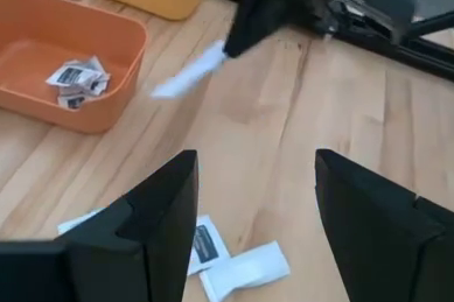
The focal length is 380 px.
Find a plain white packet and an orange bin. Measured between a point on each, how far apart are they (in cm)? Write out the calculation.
Plain white packet: at (251, 269), depth ≈ 37.1 cm
Orange bin: at (39, 30), depth ≈ 50.2 cm
Offset across the image ≈ 37.9 cm
Depth offset = 50.2 - 37.1 = 13.1 cm
Total distance = sqrt(offset across the image^2 + depth offset^2) = sqrt(37.9^2 + 13.1^2) = 40.1 cm
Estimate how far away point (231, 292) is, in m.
0.356
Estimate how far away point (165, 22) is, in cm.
60.6
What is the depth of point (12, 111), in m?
0.439
